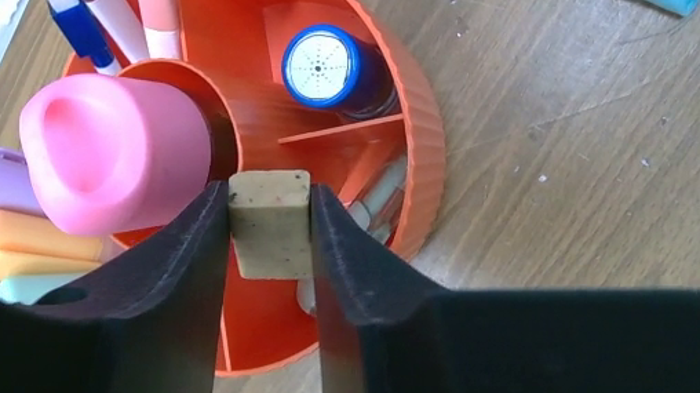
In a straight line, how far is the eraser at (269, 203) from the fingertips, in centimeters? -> 1.2 centimeters.
